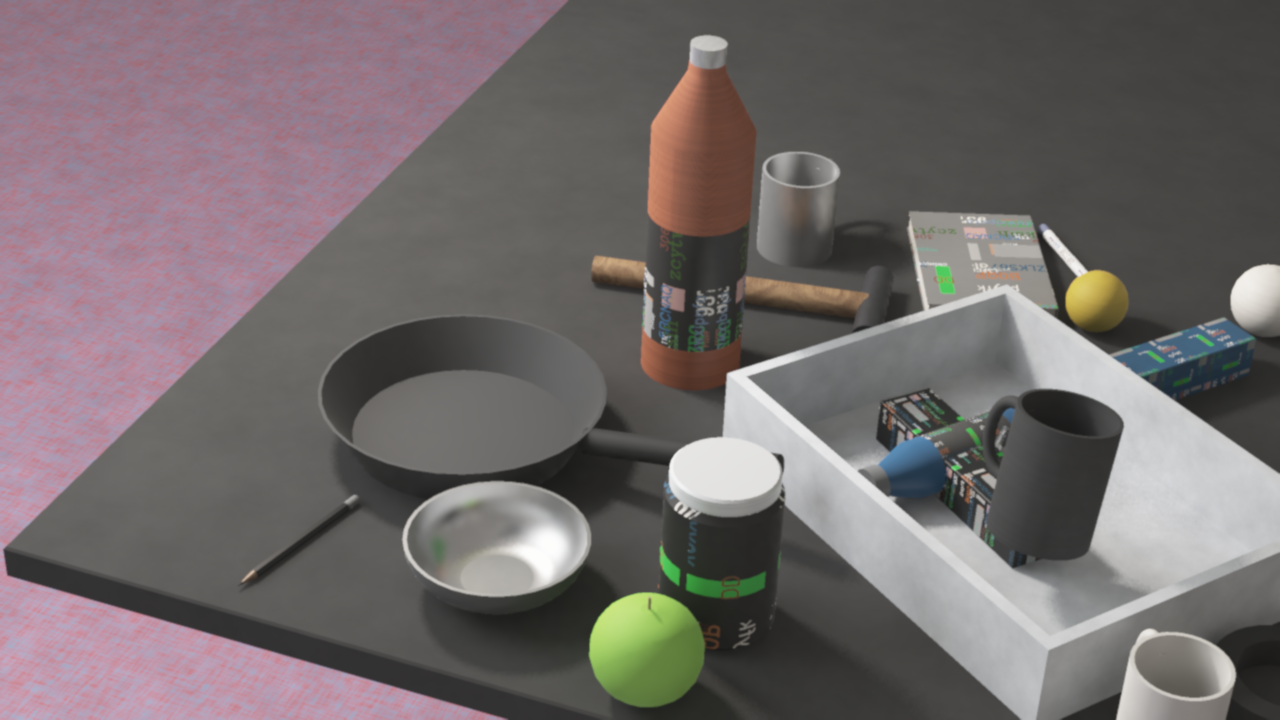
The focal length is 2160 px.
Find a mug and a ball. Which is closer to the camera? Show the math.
Mug: pixel (1178, 676), depth ≈ 149.6 cm
Ball: pixel (1097, 301), depth ≈ 196.8 cm
Depths: 149.6 < 196.8
Closer to the camera: mug
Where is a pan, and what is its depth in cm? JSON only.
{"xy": [472, 405], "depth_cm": 185.8}
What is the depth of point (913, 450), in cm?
174.6
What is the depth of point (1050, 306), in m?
2.004
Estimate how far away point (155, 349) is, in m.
3.383
